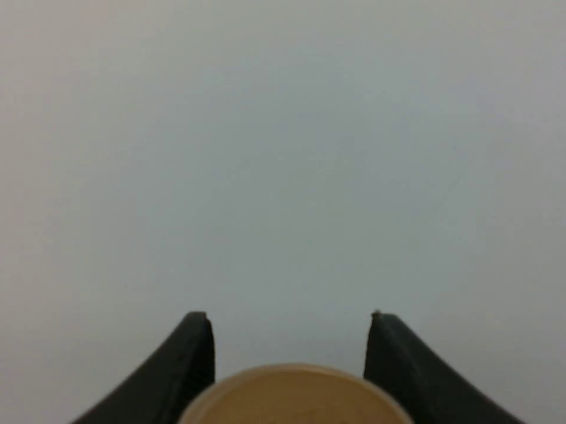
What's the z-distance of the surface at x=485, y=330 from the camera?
The camera is 25.8 cm from the surface at x=485, y=330.
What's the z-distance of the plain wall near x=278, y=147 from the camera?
The camera is 23.2 cm from the plain wall near x=278, y=147.
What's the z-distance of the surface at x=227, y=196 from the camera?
The camera is 23.4 cm from the surface at x=227, y=196.
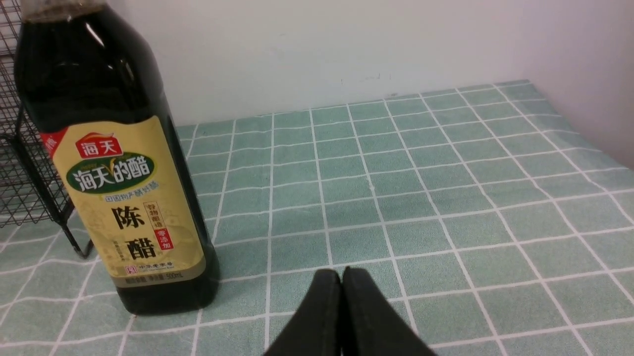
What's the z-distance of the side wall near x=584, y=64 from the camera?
The camera is 53.3 cm from the side wall near x=584, y=64.
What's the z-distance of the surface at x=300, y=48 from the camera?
The camera is 51.8 cm from the surface at x=300, y=48.
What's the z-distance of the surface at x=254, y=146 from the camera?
The camera is 48.9 cm from the surface at x=254, y=146.
